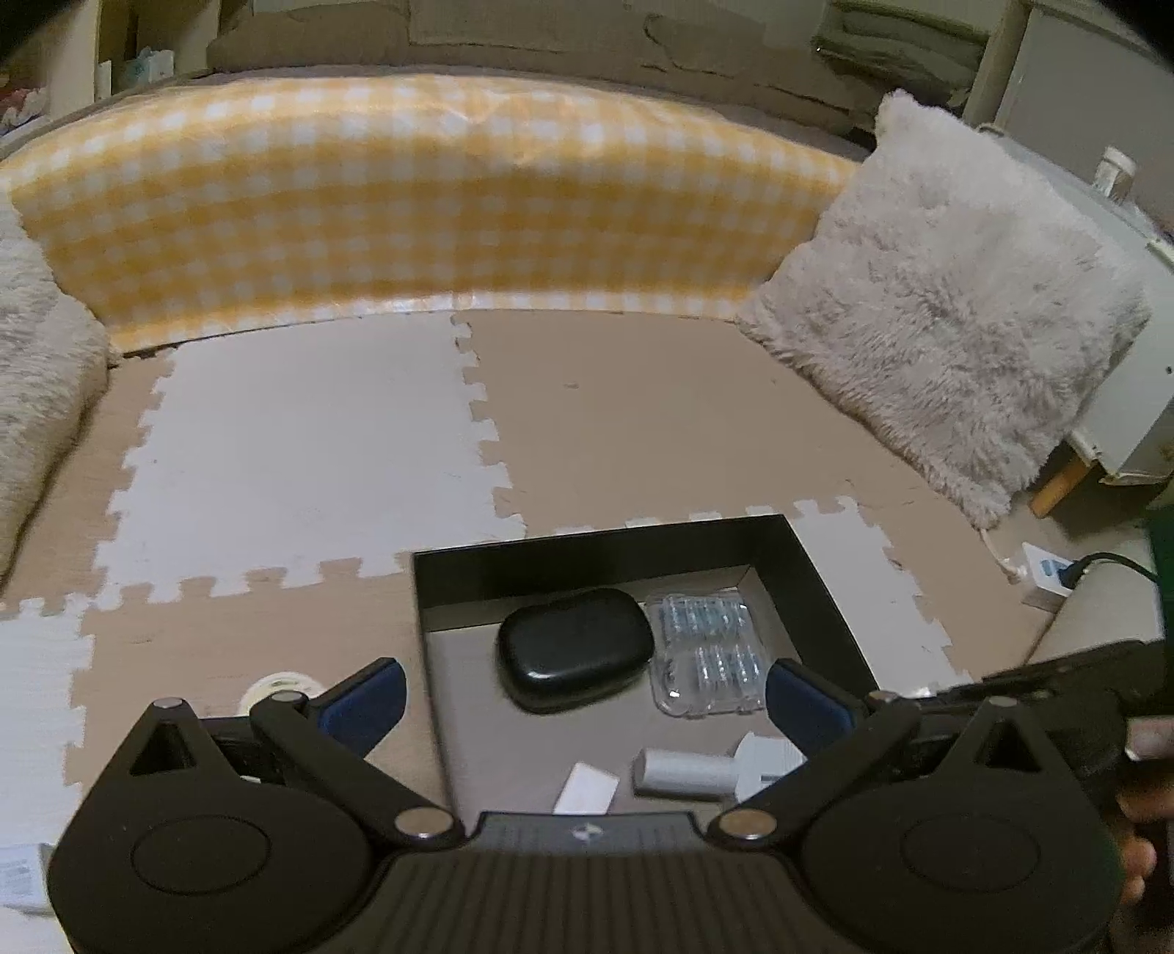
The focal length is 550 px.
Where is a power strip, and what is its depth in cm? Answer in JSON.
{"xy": [1049, 569], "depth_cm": 39.4}
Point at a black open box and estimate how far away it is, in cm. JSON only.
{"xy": [608, 543], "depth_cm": 26.3}
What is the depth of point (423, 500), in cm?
33.7
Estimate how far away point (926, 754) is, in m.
0.079
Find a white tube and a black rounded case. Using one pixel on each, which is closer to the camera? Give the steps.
White tube: at (686, 770), depth ≈ 22.8 cm
Black rounded case: at (574, 649), depth ≈ 25.5 cm
Comparison: 22.8 < 25.5
Answer: white tube
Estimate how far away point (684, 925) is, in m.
0.044
